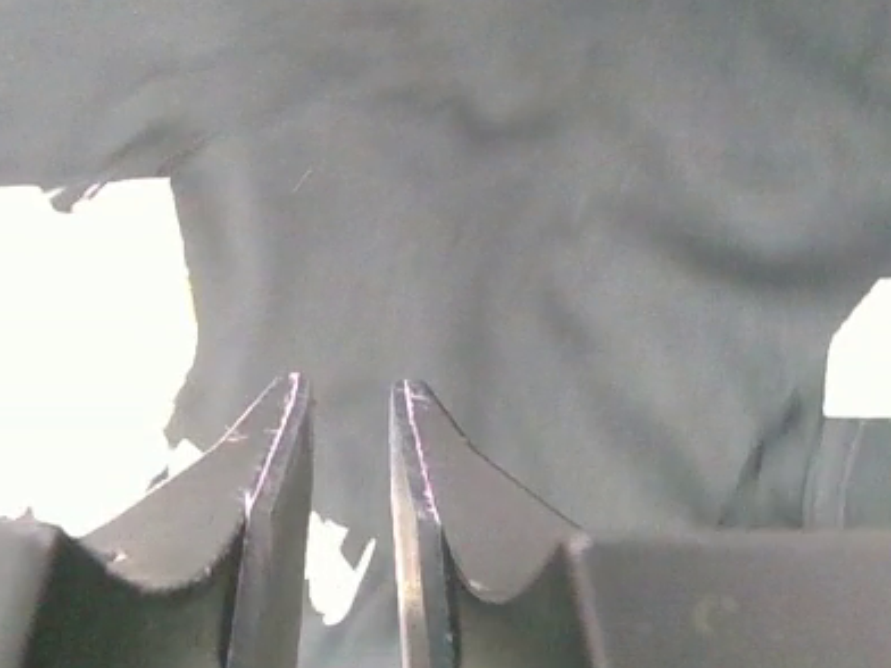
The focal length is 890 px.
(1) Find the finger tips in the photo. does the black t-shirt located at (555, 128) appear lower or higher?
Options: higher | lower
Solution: higher
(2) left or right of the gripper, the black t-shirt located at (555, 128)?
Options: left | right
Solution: right
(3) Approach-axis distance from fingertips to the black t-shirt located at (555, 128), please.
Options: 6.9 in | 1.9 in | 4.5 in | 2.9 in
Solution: 4.5 in
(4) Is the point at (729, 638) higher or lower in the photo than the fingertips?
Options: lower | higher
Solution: lower
